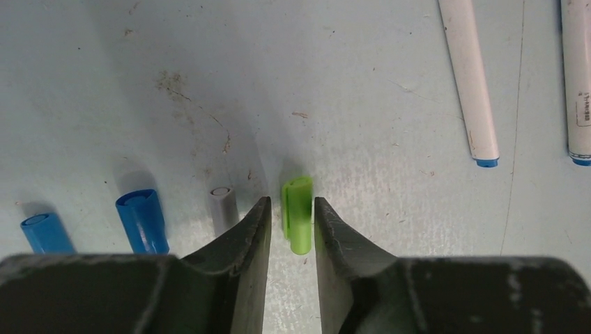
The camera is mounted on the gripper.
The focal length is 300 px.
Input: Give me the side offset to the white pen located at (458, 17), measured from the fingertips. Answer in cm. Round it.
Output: It's 7 centimetres to the right.
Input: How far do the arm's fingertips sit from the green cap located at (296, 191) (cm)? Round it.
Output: My estimate: 1 centimetre.
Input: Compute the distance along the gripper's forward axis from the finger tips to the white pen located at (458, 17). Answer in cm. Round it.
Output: About 5 centimetres.
